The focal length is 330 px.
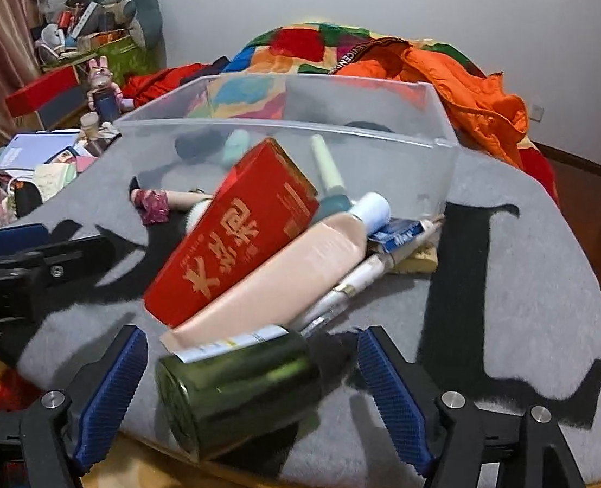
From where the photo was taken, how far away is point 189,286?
144 millimetres

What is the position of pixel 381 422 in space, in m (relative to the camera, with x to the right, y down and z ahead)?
(0.038, 0.077, 0.129)

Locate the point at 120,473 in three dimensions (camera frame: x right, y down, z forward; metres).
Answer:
(-0.092, 0.127, 0.131)

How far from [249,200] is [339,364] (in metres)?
0.097

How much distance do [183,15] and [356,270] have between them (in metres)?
1.981

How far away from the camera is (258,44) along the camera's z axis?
31.97 inches

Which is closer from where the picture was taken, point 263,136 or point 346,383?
point 346,383

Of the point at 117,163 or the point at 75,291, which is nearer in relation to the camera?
the point at 75,291

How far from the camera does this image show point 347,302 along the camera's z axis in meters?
0.173

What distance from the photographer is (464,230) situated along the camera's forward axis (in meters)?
0.235

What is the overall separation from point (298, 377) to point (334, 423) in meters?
0.038

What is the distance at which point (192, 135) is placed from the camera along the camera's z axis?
0.732ft

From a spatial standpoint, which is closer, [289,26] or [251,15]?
[289,26]

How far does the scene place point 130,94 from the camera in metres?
1.111

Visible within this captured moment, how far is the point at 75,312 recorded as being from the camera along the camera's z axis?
0.167m

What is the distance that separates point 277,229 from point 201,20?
1899 mm

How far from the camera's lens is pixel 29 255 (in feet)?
0.329

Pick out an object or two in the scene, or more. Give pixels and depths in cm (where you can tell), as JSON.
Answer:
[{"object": "dark green bottle", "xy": [241, 396], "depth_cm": 9.7}, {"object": "clear bin", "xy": [436, 147]}]
